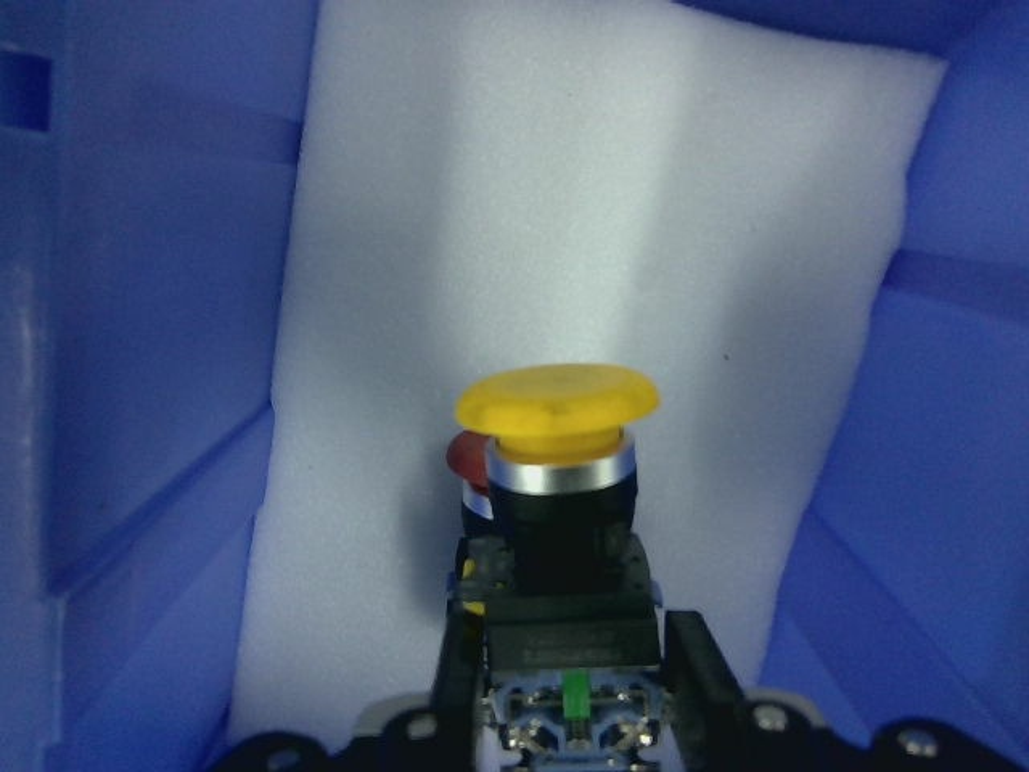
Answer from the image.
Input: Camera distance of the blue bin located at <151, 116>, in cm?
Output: 12.9 centimetres
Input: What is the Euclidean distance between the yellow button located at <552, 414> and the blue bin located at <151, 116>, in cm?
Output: 8.7 centimetres
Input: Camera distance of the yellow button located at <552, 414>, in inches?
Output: 5.5 inches
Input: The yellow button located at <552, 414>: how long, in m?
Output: 0.038 metres
